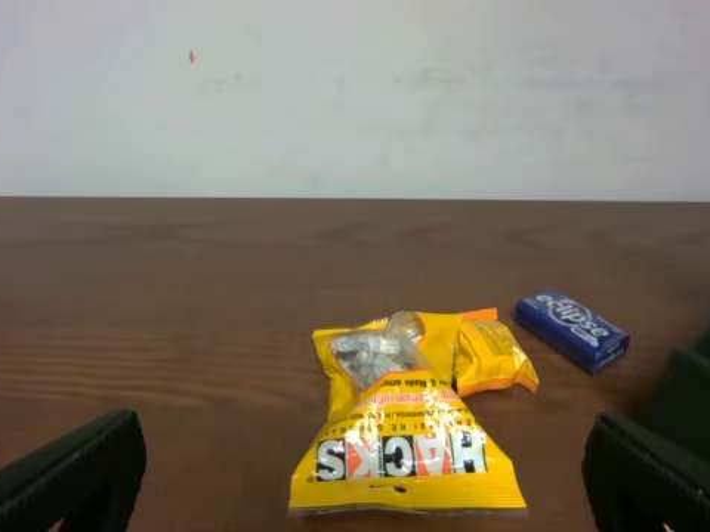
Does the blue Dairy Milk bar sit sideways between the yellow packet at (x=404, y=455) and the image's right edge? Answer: Yes.
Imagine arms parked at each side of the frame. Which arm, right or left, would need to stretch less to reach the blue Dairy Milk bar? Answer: Right.
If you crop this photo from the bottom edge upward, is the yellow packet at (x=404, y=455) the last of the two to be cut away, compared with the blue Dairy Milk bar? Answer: No.
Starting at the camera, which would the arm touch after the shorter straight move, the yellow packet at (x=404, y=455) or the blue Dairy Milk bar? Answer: The yellow packet.
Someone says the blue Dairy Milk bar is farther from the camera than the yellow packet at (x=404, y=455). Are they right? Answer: Yes.
